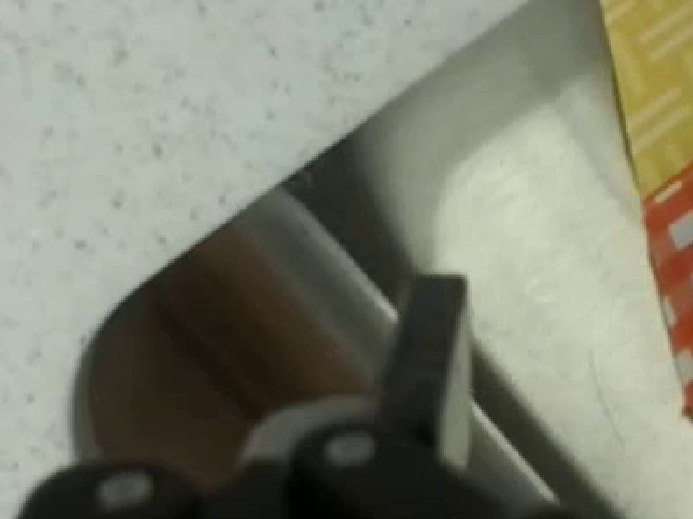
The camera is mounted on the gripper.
**Question:** Is the spot at (686, 319) nearer to the point the photo was taken from than the spot at (206, 202)? Return a boolean.
**Answer:** true

**Question:** Depth of the spot at (392, 469) from the viewer? (in mm) Reply in plain English.
**Answer:** About 115mm.

**Question:** Estimate the distance from the camera to the spot at (521, 442). (in mm) Reply in plain English.
**Answer:** The camera is 304mm from the spot at (521, 442).

